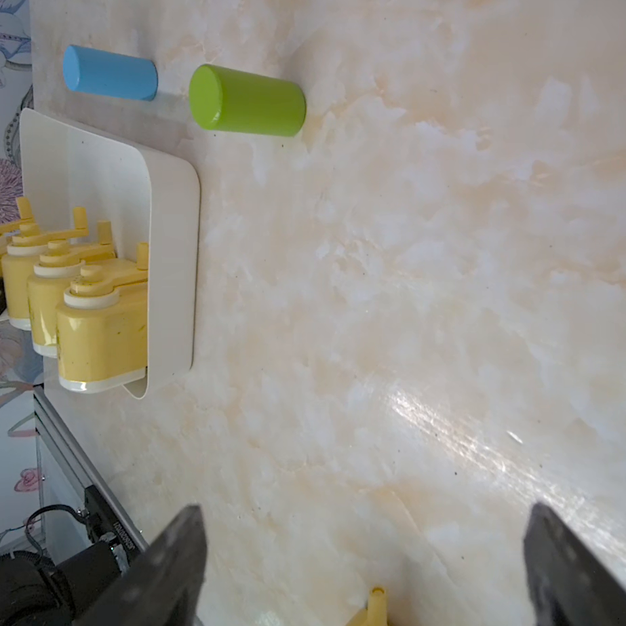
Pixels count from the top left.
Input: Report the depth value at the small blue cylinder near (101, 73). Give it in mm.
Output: 327 millimetres from the camera.
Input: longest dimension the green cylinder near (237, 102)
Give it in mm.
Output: It's about 62 millimetres long.
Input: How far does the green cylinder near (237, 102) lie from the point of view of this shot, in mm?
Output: 228 millimetres or so.
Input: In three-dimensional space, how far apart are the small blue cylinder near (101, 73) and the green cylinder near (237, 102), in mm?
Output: I'd say 169 millimetres.
